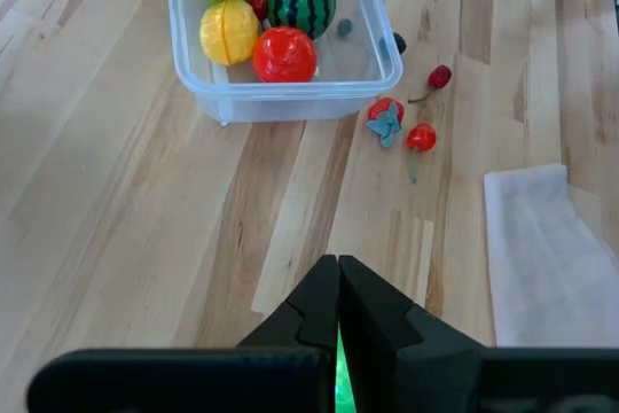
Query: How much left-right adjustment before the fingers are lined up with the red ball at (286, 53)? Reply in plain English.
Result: For the fingers to line up with the red ball at (286, 53), the hand should shift 3.1 centimeters left.
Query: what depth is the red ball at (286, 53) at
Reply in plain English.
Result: The image puts the red ball at (286, 53) at a depth of 30.2 centimeters.
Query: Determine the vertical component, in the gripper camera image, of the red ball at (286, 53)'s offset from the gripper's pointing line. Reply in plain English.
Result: According to the wrist camera, the red ball at (286, 53) sits relative to the claw's center line at 7.2 centimeters up.
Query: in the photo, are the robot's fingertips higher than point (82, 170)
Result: No.
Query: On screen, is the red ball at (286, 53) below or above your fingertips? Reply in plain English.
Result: The red ball at (286, 53) appears above the fingertips in the image.
